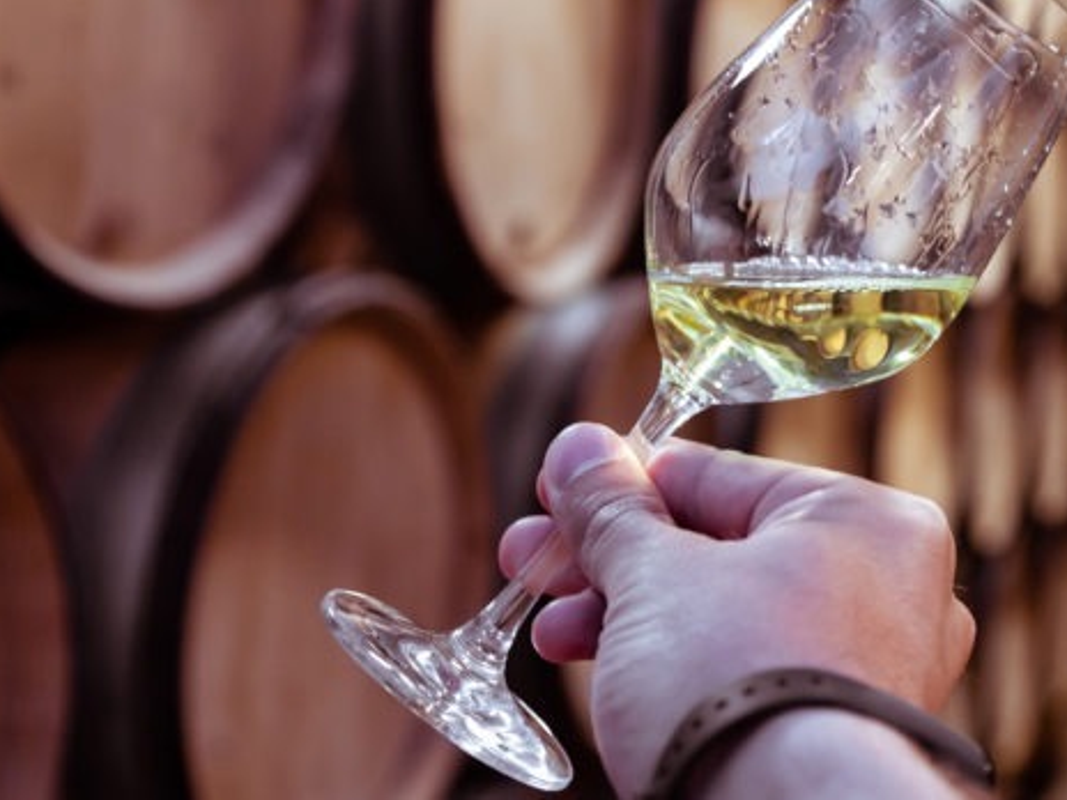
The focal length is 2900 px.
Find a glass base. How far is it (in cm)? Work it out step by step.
Position in the image: (449, 690)
Endpoints: (325, 596), (569, 780)
Size in pixels = √((569 − 325)² + (780 − 596)²) = 306 px
Real size ≈ 7.0 cm
Depth = focal length × real size / size in pixels = 2900 × 7.0 / 306 = 66.3 cm
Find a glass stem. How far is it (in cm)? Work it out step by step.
Position in the image: (555, 550)
Endpoints: (470, 660), (686, 387)
Size in pixels = √((686 − 470)² + (660 − 387)²) = 348 px
Real size ≈ 8.0 cm
Depth = focal length × real size / size in pixels = 2900 × 8.0 / 348 = 66.7 cm
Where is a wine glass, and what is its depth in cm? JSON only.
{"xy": [799, 240], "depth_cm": 63.2}
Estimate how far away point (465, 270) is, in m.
0.989
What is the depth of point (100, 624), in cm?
79.4
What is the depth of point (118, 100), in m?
0.800
